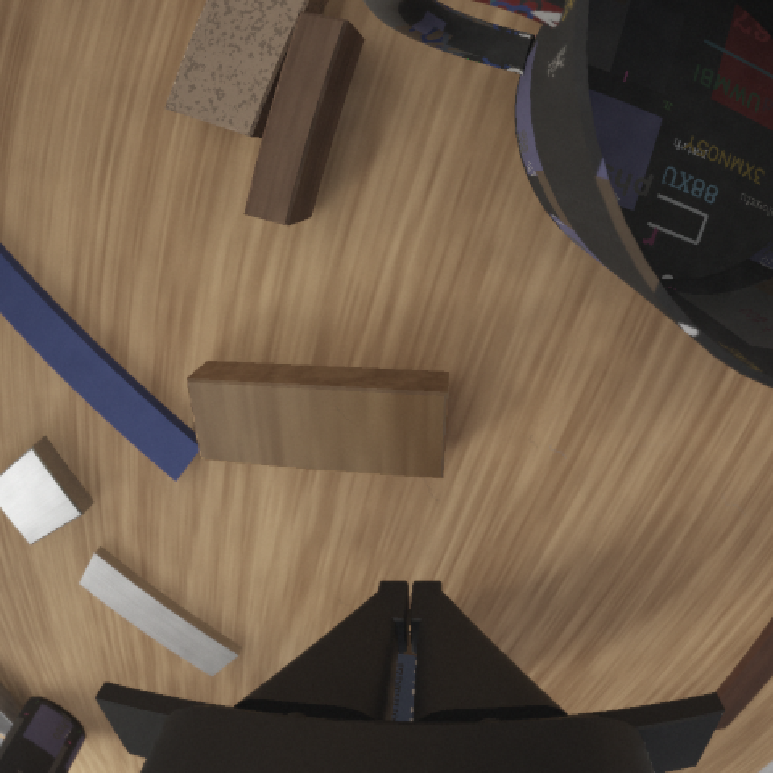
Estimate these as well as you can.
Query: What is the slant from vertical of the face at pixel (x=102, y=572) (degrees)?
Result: 89°.
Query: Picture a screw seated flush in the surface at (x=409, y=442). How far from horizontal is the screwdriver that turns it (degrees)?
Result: 90°.
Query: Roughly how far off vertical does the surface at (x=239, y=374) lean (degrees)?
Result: 1°.
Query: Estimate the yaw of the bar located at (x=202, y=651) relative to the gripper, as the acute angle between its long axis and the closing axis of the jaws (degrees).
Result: 43°.
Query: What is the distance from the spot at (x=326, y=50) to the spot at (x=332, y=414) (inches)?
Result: 4 inches.
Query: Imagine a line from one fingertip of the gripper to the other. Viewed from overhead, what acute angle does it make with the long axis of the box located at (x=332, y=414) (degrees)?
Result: 3°.
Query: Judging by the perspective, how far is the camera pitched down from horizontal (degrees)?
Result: 65°.
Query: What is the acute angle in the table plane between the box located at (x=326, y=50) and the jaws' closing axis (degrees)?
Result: 71°.
